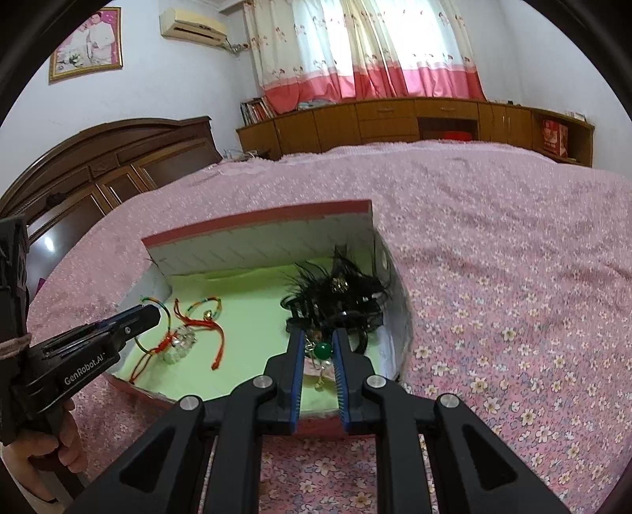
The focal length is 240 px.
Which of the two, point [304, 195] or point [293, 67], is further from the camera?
point [293, 67]

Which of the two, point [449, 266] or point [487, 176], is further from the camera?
point [487, 176]

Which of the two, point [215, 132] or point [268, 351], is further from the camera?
point [215, 132]

